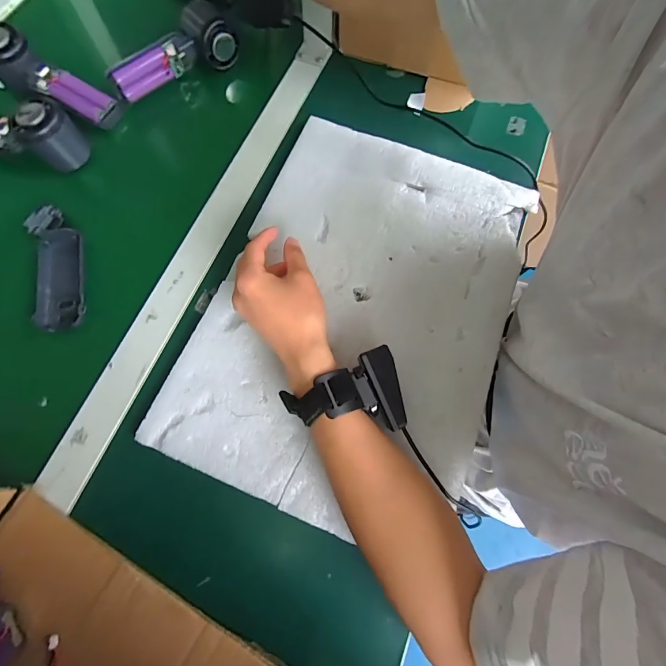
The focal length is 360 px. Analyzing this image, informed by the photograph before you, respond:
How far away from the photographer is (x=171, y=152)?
1.730ft

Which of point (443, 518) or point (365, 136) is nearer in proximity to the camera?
point (443, 518)

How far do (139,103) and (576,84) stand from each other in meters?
0.48

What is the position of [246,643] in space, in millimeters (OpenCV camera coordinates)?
(-67, 241, 282)

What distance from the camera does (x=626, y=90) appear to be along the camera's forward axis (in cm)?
22.3

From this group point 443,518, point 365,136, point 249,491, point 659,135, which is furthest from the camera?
point 365,136

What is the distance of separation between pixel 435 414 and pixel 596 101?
263 millimetres

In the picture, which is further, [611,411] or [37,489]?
[37,489]

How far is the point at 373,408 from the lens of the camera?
0.31 m

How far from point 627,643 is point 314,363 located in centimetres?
22.6

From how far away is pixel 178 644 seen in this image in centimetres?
27.6

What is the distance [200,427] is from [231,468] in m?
0.05

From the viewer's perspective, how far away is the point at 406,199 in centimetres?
40.4

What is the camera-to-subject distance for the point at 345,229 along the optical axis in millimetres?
392

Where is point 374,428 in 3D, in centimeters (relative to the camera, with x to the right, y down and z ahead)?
(3.3, 7.6, 28.9)

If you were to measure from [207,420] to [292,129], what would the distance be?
34.5 cm

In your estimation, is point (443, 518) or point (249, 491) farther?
point (249, 491)

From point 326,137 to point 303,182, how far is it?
64 millimetres

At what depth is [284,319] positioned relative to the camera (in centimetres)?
29.6

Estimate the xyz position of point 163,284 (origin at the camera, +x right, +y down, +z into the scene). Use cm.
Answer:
(-17.4, -5.0, 37.4)

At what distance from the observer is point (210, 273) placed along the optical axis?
0.38m

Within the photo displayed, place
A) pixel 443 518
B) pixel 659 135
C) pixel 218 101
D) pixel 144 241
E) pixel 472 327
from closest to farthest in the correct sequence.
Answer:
1. pixel 659 135
2. pixel 443 518
3. pixel 472 327
4. pixel 218 101
5. pixel 144 241

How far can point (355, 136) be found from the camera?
16.70 inches
